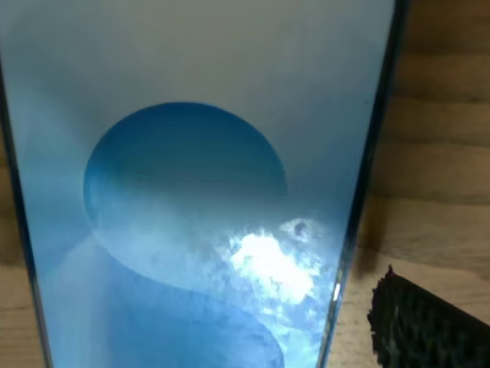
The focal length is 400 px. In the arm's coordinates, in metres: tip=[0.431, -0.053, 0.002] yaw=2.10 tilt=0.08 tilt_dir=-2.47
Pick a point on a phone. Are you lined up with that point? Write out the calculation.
Phone: at (192, 56)
Spot straight below the gripper: (185, 293)
Gap right in the image ≈ 0.001 m
Gap up in the image ≈ 0.056 m
Image right, in the arm's axes = (cos(yaw), sin(yaw)) = (cos(2.10), sin(2.10)) = (-0.505, 0.863)
Image up, in the arm's axes = (-sin(yaw), cos(yaw)) = (-0.863, -0.505)
Move = gap right * image right + gap up * image up = 0.001 * (-0.505, 0.863) + 0.056 * (-0.863, -0.505) = (-0.049, -0.027) m
Target = tip + move = (0.431, -0.053) + (-0.049, -0.027) = (0.382, -0.080) m
Distance to move = sqrt((-0.049)^2 + (-0.027)^2) = 0.056 m
Lined up (within 0.02 m)? 0.056 >= 0.02, so no
